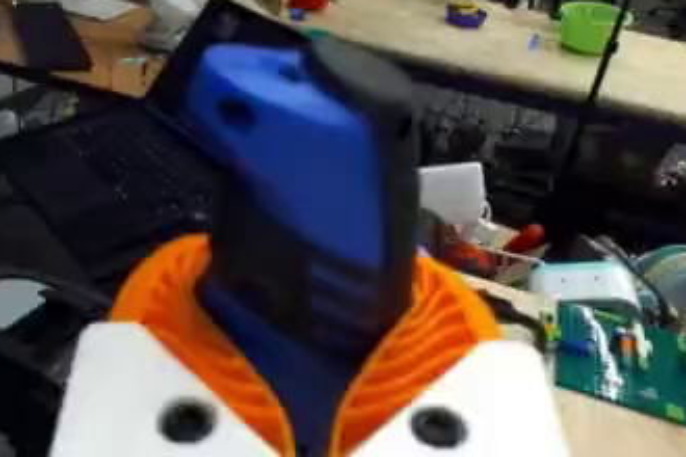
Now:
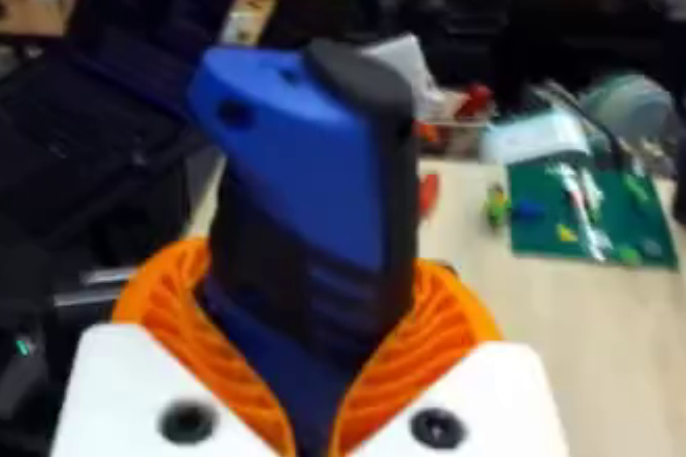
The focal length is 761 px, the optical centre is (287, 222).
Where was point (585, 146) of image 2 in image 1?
[635, 299]
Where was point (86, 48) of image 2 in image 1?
[164, 107]
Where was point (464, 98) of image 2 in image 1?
[515, 234]
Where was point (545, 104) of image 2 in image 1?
[597, 256]
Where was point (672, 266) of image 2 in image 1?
out of view
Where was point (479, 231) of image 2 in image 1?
hidden
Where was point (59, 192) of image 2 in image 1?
[114, 228]
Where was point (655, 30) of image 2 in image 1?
out of view
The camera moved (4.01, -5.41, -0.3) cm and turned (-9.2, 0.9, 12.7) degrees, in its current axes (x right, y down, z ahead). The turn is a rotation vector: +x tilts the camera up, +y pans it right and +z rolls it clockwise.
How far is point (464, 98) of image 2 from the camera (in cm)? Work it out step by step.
Match in image 1: (515, 234)
Lens distortion: small
With the camera's turn undone = (515, 234) rotated by (9.2, -0.9, -12.7) degrees = (489, 62)
Parallax in y = 62 - 98 = -36 px
Pixels from centre = 62 - 222 = -160 px
Depth = (focal length * move down - pixels from centre * move ahead) / parallax = (761 * (-5.41) - (-160) * (-0.3)) / (-36) = (-4117.01 - 48) / (-36) = -4165.01 / (-36) = 115.7 cm
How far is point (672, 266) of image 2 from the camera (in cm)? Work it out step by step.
Match in image 1: out of view, so can't triangulate
Depth by eye ≈ 74.0 cm
